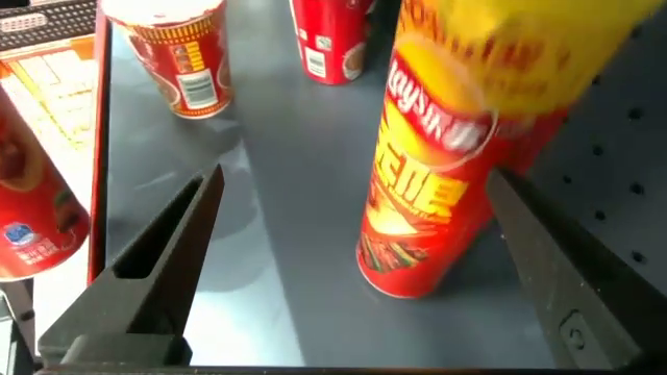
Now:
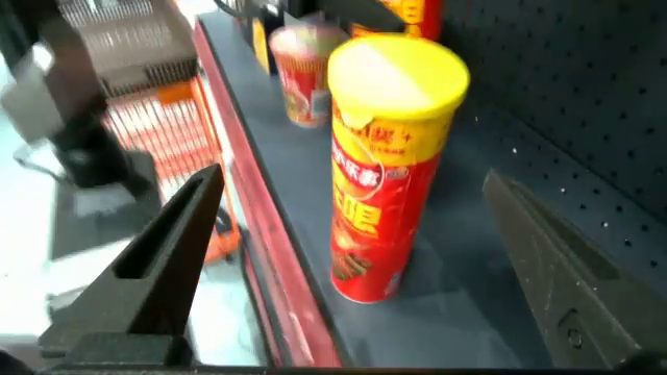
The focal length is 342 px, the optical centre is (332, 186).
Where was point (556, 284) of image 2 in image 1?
on the gripper
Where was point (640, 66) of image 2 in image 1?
out of view
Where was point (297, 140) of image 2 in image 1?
[165, 144]
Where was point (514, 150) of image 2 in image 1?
hidden
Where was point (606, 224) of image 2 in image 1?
hidden
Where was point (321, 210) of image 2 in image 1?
hidden
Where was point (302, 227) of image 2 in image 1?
hidden
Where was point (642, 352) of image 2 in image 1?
on the gripper
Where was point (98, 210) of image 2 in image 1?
out of view
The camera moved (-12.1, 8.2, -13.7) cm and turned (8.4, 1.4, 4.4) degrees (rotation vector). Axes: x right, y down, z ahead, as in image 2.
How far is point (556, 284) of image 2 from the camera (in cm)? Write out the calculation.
In image 1: it moves with the camera, so can't triangulate
Depth ≈ 8.3 cm
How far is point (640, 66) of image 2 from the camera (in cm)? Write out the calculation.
In image 1: out of view, so can't triangulate
Depth ≈ 31.3 cm
